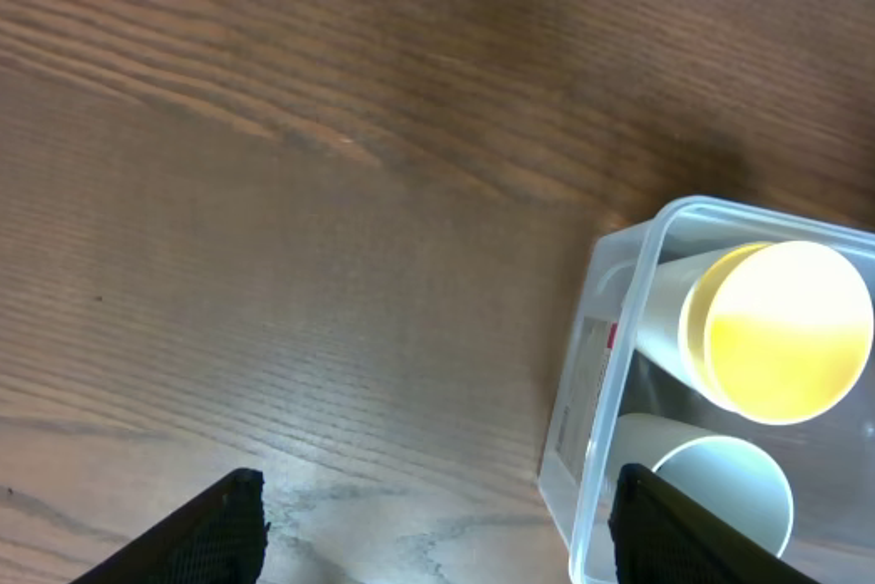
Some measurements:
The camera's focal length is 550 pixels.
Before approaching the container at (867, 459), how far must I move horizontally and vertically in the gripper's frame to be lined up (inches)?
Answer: The gripper should go 11.2 inches to the right and 6.8 inches down.
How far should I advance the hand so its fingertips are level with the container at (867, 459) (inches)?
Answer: About 7.8 inches, forward only.
